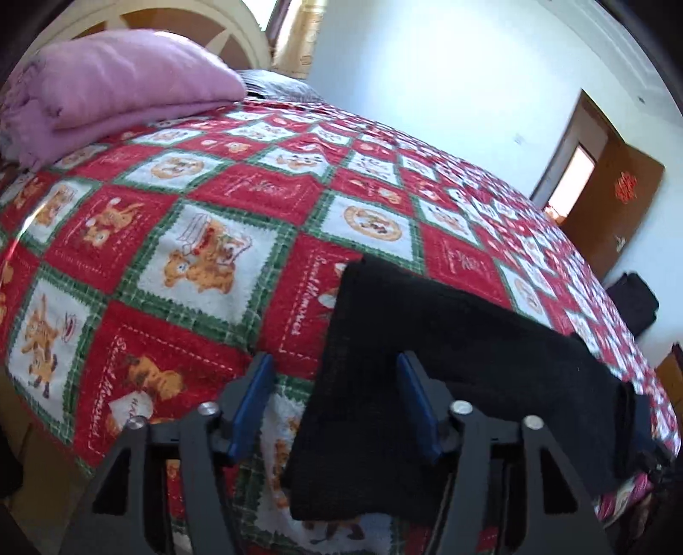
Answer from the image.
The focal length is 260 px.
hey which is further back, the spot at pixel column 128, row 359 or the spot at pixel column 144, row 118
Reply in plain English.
Out of the spot at pixel column 128, row 359 and the spot at pixel column 144, row 118, the one further from the camera is the spot at pixel column 144, row 118.
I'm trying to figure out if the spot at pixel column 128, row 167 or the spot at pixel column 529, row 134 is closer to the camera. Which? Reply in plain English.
In the comparison between the spot at pixel column 128, row 167 and the spot at pixel column 529, row 134, the closer to the camera is the spot at pixel column 128, row 167.
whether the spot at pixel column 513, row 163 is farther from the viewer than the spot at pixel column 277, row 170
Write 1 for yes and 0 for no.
1
